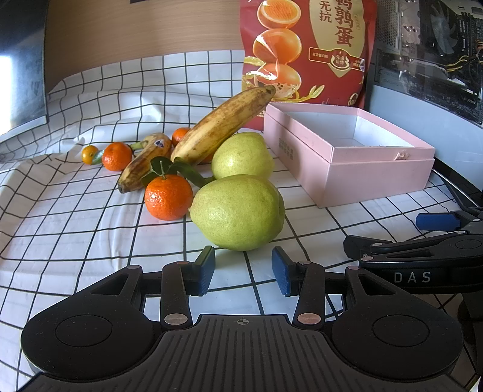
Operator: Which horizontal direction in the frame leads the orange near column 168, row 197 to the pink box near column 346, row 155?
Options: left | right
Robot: right
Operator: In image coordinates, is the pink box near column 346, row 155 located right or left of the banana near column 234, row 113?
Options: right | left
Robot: right
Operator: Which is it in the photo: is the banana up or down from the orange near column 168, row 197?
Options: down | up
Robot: up
